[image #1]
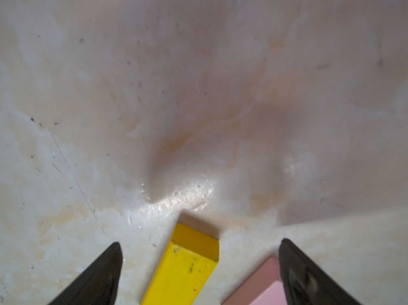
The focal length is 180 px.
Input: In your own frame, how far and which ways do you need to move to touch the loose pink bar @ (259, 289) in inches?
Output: Right 1.4 inches / down 1.1 inches / back 0.0 inches.
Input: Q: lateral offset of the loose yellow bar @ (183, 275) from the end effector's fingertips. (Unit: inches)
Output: Left 0.3 inches.
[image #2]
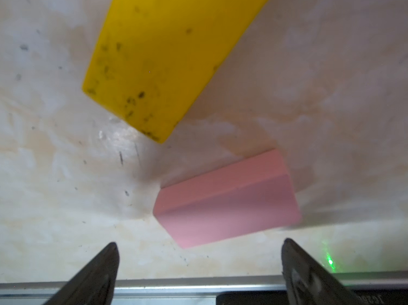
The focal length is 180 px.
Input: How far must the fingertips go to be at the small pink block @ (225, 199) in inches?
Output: 1.5 inches.
